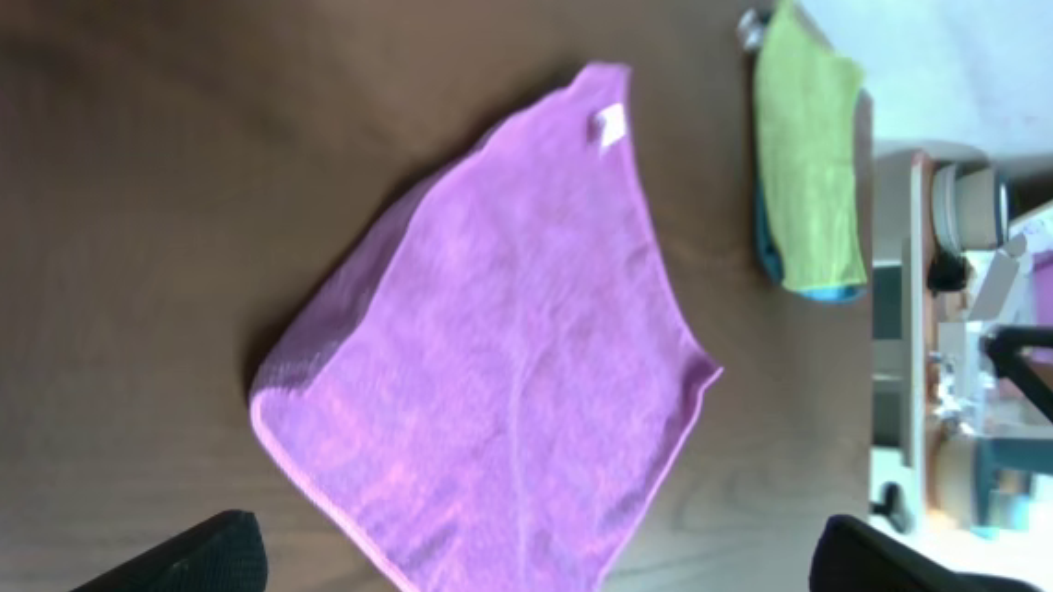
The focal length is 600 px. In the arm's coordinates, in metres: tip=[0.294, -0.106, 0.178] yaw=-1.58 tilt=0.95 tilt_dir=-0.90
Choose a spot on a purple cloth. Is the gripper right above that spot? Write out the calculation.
Purple cloth: at (487, 373)
Going straight down, the gripper lands at: (157, 444)
Offset right in the image ~ 0.165 m
Offset up in the image ~ 0.029 m
Image right, in the arm's axes = (cos(yaw), sin(yaw)) = (cos(-1.58), sin(-1.58)) = (-0.009, -1.000)
Image up, in the arm's axes = (-sin(yaw), cos(yaw)) = (1.000, -0.009)
Move = offset right * image right + offset up * image up = 0.165 * (-0.009, -1.000) + 0.029 * (1.000, -0.009) = (0.028, -0.165) m
New position = tip + move = (0.294, -0.106) + (0.028, -0.165) = (0.322, -0.271) m
Length of the move = sqrt(0.028**2 + (-0.165)**2) = 0.167 m
Lined up (within 0.02 m)? 0.167 >= 0.02, so no
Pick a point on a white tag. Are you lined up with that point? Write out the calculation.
White tag: at (611, 117)
Going straight down, the gripper lands at: (157, 444)
Offset right in the image ~ 0.263 m
Offset up in the image ~ 0.208 m
Image right, in the arm's axes = (cos(yaw), sin(yaw)) = (cos(-1.58), sin(-1.58)) = (-0.009, -1.000)
Image up, in the arm's axes = (-sin(yaw), cos(yaw)) = (1.000, -0.009)
Move = offset right * image right + offset up * image up = 0.263 * (-0.009, -1.000) + 0.208 * (1.000, -0.009) = (0.206, -0.265) m
New position = tip + move = (0.294, -0.106) + (0.206, -0.265) = (0.500, -0.371) m
Length of the move = sqrt(0.206**2 + (-0.265)**2) = 0.336 m
Lined up (within 0.02 m)? 0.336 >= 0.02, so no
